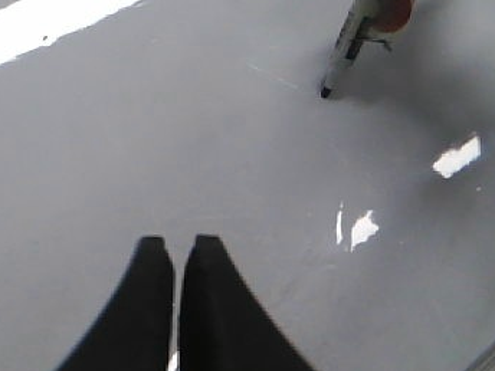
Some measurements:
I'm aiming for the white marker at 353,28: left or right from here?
Should be right.

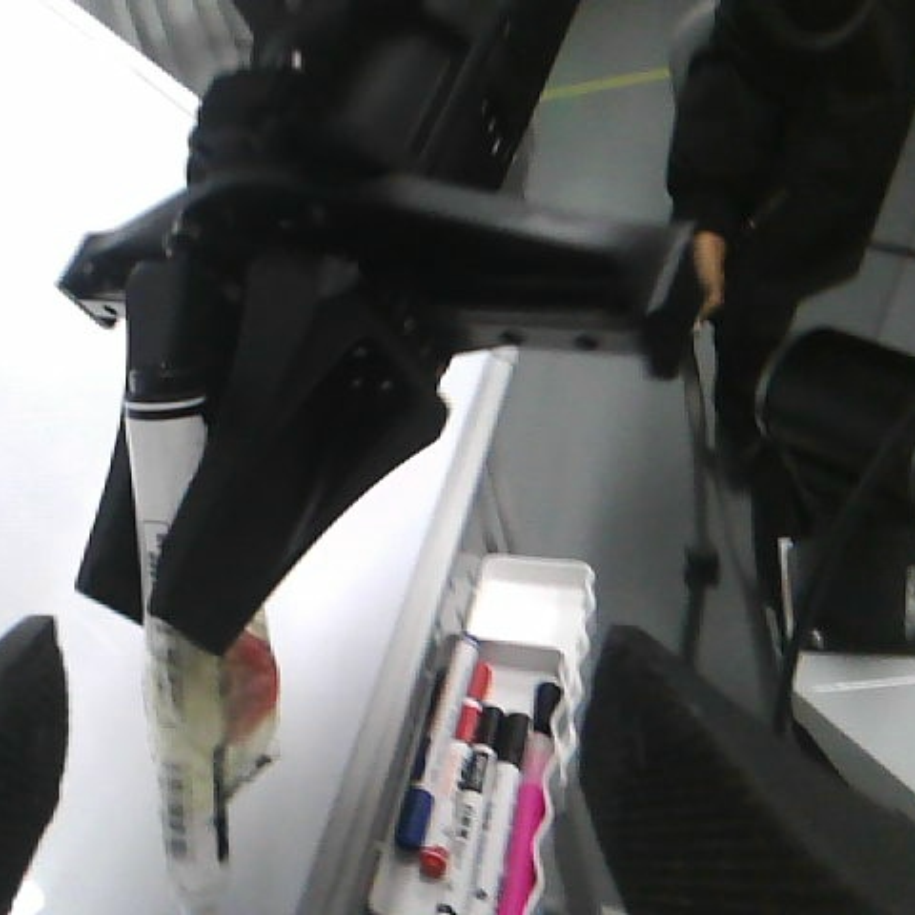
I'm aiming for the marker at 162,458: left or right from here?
Should be left.

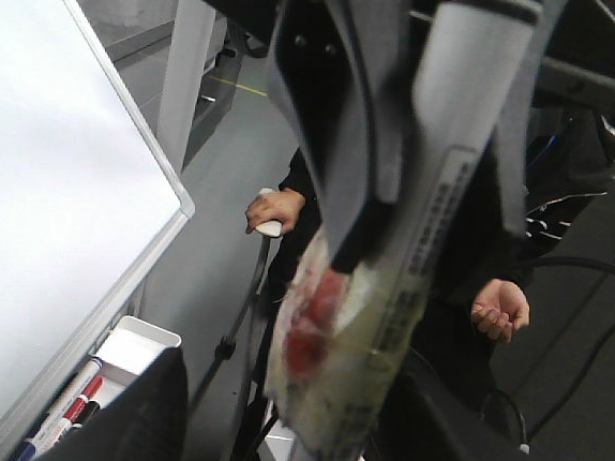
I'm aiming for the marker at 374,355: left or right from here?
Should be right.

